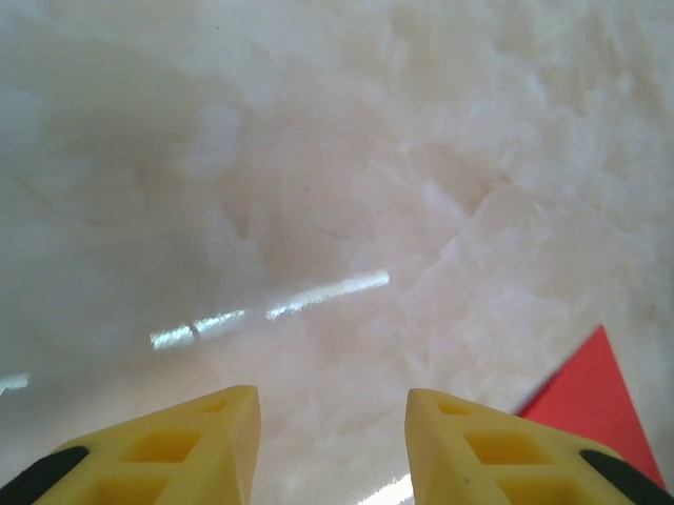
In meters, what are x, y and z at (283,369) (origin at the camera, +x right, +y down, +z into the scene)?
(-0.015, 0.036, 0.130)

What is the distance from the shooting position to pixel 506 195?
0.180 meters

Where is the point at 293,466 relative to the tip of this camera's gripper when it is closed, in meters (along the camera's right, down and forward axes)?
(-0.012, 0.032, 0.036)

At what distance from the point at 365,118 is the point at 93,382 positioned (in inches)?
4.69

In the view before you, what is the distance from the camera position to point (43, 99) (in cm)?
10.5

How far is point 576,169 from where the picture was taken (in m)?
0.204

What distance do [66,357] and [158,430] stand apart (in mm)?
52

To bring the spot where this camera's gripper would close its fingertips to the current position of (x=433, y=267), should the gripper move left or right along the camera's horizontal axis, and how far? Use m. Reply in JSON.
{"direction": "right", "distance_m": 0.039}

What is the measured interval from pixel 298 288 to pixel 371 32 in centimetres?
9.8

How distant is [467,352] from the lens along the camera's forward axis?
0.164 m

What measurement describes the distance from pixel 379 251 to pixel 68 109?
0.102 metres

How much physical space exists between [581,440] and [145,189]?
0.378ft

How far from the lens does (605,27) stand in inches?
8.78

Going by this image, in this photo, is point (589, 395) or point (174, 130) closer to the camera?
point (174, 130)

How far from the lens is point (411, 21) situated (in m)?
0.161

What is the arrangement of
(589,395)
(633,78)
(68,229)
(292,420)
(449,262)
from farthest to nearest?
(633,78), (589,395), (449,262), (292,420), (68,229)

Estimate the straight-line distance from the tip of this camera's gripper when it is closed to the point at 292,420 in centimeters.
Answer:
4.3

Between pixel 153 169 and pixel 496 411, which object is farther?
pixel 153 169

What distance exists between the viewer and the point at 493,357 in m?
0.170

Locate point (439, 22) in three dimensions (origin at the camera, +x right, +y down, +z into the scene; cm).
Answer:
(4.5, -9.5, 16.8)

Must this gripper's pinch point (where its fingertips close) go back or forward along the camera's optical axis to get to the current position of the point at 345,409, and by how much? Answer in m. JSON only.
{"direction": "forward", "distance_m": 0.046}

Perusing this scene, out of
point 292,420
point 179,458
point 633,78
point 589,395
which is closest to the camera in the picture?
point 179,458

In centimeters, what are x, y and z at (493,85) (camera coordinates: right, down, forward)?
(7.1, -7.5, 18.0)

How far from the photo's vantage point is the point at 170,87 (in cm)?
12.0

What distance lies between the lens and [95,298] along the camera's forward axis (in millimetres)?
108

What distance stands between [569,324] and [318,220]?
0.137 metres

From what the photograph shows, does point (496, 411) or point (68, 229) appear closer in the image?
point (496, 411)
